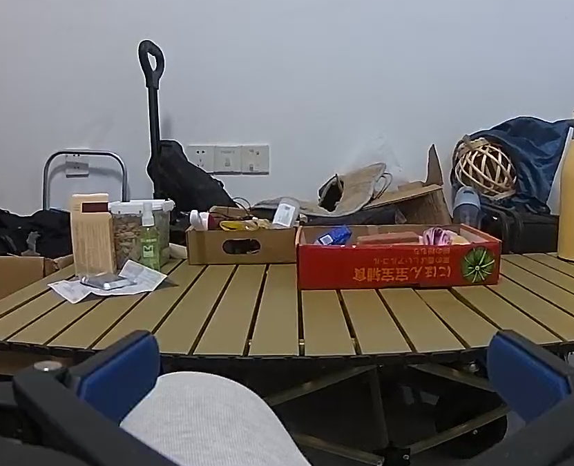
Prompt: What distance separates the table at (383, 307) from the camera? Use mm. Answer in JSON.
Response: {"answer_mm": 686}

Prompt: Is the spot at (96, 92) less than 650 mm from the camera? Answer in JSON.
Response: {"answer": false}

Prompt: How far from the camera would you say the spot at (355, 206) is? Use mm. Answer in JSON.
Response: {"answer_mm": 1155}

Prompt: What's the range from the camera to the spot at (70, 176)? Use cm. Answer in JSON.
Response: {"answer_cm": 158.9}

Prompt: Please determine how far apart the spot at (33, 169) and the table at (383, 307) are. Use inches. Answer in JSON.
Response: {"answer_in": 53.9}

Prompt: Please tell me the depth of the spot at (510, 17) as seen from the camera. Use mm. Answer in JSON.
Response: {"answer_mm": 1500}

